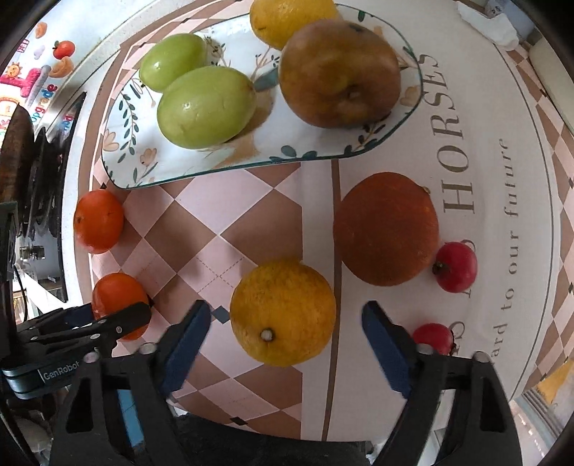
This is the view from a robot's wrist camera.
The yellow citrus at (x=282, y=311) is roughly 2.1in across.
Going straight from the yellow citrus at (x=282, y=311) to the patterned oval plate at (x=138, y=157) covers 7.2in.
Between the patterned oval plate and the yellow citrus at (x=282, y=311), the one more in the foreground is the yellow citrus.
